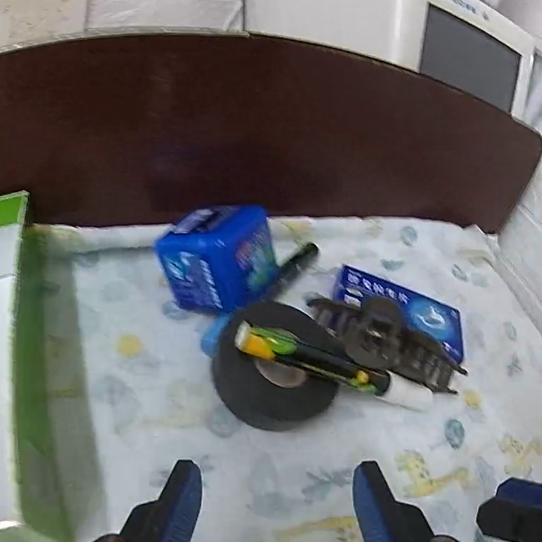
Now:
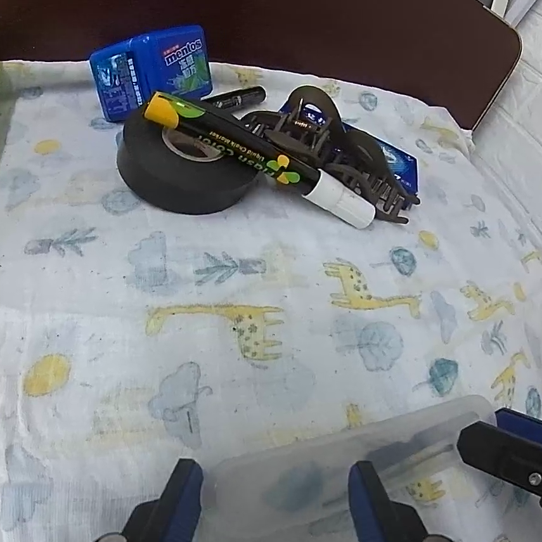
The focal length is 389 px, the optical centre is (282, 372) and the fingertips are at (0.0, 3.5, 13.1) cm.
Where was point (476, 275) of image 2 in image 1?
[511, 424]
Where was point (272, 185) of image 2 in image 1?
[350, 389]
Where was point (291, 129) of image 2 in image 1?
[365, 340]
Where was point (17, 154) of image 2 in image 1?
[100, 354]
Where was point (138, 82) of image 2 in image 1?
[215, 285]
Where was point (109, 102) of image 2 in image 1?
[180, 292]
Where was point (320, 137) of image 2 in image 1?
[389, 345]
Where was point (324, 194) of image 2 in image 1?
[393, 393]
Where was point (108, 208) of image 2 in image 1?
[214, 431]
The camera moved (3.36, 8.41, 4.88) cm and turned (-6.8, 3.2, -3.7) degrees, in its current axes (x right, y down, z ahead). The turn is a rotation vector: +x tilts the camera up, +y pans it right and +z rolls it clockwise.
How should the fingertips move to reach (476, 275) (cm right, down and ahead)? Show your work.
Same point in image 1: (511, 424)
Lens distortion: too large to triangulate
Depth ≈ 23.3 cm
Right of the camera ≈ 13.1 cm
Down from the camera ≈ -6.5 cm
Offset = (right, down, depth) - fingertips = (13.1, -6.5, 23.3) - (0.0, 3.5, 13.1) = (13.1, -10.0, 10.2) cm
Between the fingers? no
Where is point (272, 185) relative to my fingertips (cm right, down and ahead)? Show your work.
Same point in image 1: (350, 389)
Lens distortion: too large to triangulate
Depth ≈ 20.7 cm
Right of the camera ≈ -0.6 cm
Down from the camera ≈ -10.8 cm
Offset = (right, down, depth) - fingertips = (-0.6, -10.8, 20.7) - (0.0, 3.5, 13.1) = (-0.6, -14.3, 7.6) cm
Between the fingers? no
